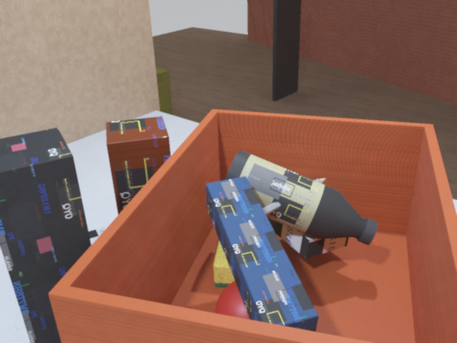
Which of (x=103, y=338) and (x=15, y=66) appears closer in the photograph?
(x=103, y=338)

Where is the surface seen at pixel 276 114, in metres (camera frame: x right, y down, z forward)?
(0.067, -0.079, 0.657)

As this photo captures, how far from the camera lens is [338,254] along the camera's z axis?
25.35 inches

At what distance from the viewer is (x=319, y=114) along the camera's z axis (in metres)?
3.400

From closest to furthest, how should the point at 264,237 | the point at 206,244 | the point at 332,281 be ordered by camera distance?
the point at 264,237
the point at 332,281
the point at 206,244

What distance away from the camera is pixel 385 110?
11.274ft

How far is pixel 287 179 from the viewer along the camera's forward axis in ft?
1.801

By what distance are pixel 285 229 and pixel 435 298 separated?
0.735 feet

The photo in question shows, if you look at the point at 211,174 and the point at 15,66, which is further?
the point at 15,66

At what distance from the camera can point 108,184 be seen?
847 millimetres

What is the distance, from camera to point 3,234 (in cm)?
38.6

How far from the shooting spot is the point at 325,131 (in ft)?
2.107

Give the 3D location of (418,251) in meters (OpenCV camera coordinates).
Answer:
(0.221, 0.093, 0.544)

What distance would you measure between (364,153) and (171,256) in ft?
0.966

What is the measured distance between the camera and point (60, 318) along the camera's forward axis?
0.355 m

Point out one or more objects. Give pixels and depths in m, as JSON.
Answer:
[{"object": "bottle", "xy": [302, 201], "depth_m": 0.540}]

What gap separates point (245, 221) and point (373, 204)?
28.1 cm

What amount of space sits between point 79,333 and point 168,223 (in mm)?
192
